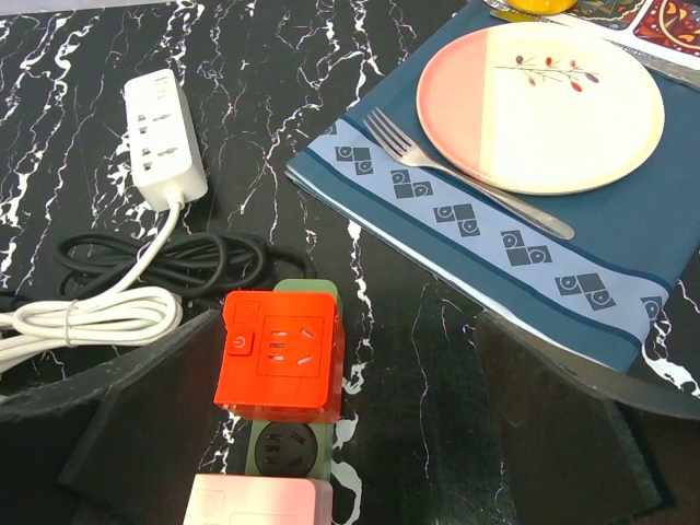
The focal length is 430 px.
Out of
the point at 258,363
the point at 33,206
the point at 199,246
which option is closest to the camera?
the point at 258,363

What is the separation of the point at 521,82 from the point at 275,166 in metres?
0.242

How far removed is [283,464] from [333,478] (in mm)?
40

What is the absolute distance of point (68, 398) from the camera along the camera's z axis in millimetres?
77

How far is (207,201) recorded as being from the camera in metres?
0.375

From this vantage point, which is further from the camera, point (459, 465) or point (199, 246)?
point (199, 246)

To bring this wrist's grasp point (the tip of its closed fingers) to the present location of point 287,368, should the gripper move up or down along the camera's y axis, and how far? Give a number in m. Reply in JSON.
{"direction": "down", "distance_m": 0.030}

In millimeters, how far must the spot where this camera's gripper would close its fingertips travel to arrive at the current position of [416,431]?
157

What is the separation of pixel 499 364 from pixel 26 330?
30.9cm

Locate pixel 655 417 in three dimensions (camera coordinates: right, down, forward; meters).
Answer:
(0.044, 0.022, 0.061)

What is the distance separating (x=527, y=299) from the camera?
305 mm

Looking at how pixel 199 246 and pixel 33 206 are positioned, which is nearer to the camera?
pixel 199 246

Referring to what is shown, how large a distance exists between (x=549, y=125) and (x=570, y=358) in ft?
1.078

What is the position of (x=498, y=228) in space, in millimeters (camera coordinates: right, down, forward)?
(112, -31, 334)

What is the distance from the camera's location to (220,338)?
0.145 m

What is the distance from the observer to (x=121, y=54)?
19.12 inches

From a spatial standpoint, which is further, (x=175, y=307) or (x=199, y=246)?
(x=199, y=246)

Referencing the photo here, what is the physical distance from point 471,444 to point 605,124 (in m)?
0.290

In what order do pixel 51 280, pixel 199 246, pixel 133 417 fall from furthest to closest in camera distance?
1. pixel 51 280
2. pixel 199 246
3. pixel 133 417

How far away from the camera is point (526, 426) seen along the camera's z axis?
10.5 cm

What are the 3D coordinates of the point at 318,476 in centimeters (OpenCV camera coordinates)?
(-2.0, 11.9, 24.2)

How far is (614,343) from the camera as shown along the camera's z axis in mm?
278

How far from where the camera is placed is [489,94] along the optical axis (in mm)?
393

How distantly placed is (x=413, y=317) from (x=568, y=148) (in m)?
0.198

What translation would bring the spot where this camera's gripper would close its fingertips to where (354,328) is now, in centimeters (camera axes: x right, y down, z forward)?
(0.2, 2.5, 16.0)

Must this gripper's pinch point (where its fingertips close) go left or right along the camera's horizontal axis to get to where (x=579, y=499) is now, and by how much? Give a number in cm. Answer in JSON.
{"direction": "right", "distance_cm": 4.5}

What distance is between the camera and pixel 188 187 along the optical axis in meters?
0.345
